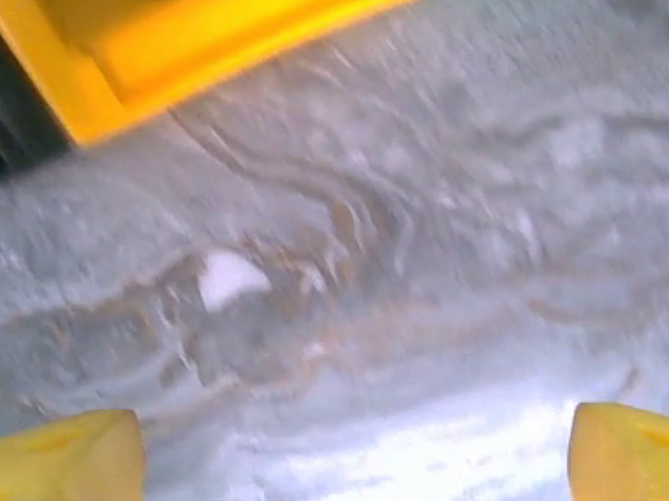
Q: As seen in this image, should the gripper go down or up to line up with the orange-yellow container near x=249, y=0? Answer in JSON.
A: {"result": "up"}
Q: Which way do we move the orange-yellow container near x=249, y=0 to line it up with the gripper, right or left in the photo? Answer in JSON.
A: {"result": "right"}
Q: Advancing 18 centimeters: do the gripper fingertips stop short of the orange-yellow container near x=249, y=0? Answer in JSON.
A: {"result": false}
